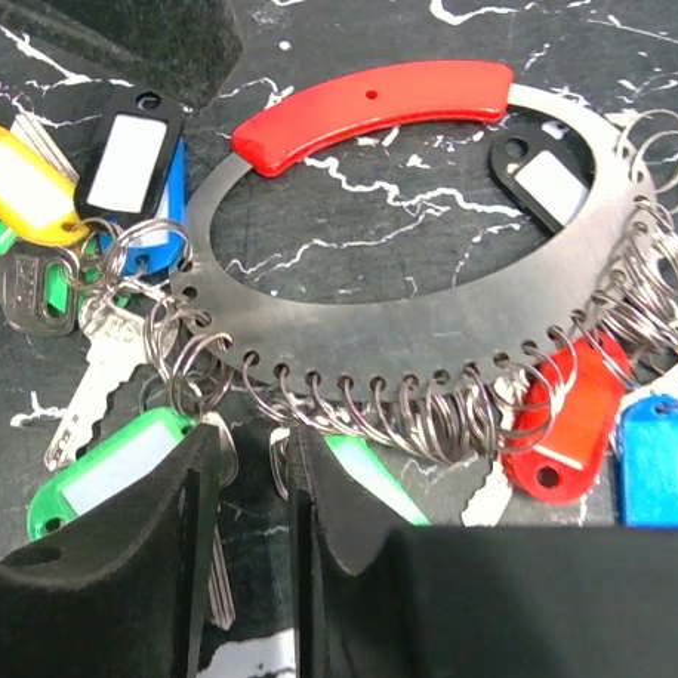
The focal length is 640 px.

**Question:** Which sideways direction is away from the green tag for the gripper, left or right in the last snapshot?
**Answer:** right

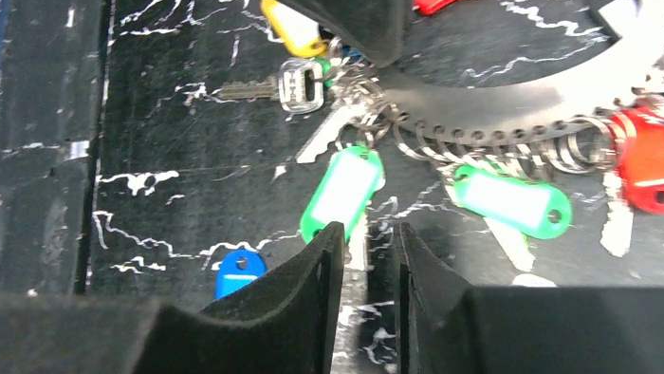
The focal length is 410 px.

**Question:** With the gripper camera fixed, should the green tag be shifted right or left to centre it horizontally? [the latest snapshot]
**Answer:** left

